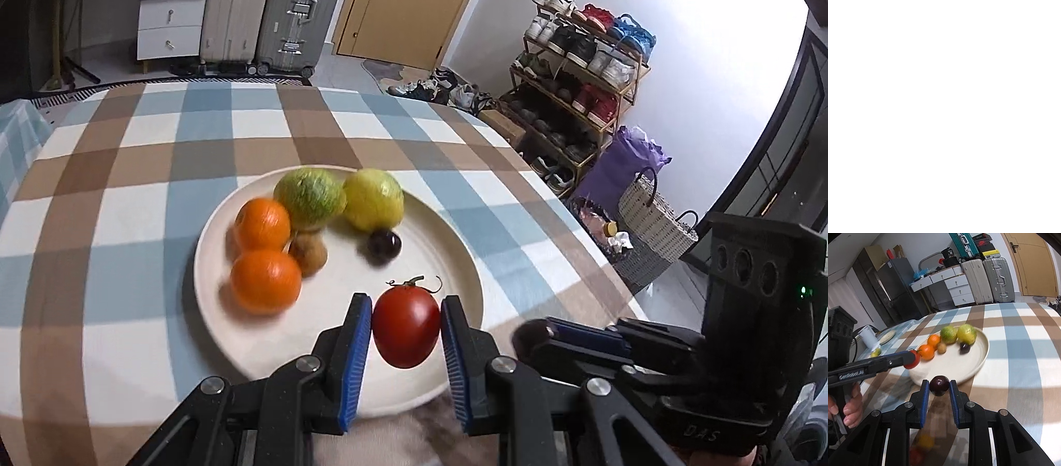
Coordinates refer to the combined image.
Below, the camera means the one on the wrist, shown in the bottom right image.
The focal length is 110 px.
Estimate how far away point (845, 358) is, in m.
0.126
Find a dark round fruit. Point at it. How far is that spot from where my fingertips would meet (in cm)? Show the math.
Where the fingertips would meet: at (939, 387), depth ~ 12.9 cm
Dark round fruit: at (939, 385), depth ~ 11.0 cm
Forward = object depth - fingertip depth = 11.0 - 12.9 = -1.9 cm
Right of the fingertips ~ 0.0 cm
Down from the fingertips ~ -0.7 cm
Distance = sqrt(forward**2 + right**2 + down**2) = sqrt((-1.9)**2 + 0.0**2 + (-0.7)**2) = 2.0 cm
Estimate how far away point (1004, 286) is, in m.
1.055
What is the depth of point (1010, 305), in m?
0.332
